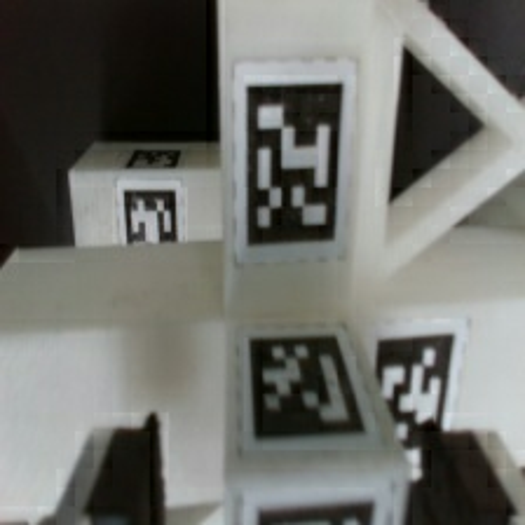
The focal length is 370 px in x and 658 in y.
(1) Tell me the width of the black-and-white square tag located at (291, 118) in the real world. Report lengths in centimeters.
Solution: 2.4 cm
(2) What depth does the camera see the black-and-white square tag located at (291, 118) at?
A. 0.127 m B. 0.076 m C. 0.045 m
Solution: B.
